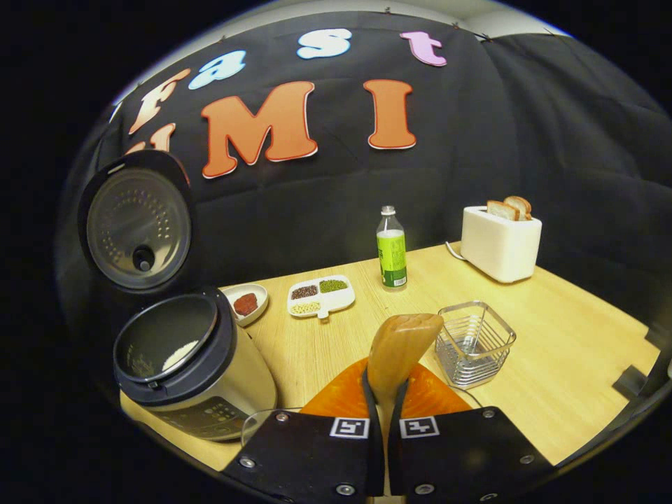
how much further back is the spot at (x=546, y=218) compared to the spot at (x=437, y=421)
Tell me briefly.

About 50.8 centimeters further away.

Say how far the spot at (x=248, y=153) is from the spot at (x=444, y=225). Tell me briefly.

I get 71.8 centimeters.

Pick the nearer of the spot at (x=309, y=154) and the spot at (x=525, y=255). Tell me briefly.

Pretty sure it's the spot at (x=525, y=255).

